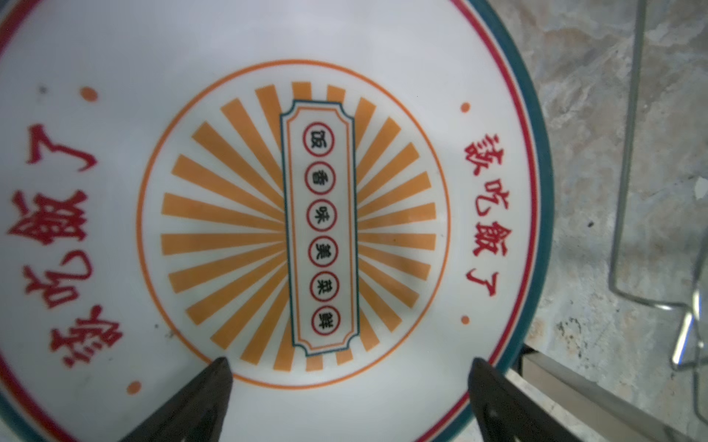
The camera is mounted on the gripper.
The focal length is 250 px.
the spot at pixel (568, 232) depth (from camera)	6in
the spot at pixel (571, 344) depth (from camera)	6in
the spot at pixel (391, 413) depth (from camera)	5in
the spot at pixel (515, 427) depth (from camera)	3in
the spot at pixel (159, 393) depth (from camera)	3in
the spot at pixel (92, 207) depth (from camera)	3in
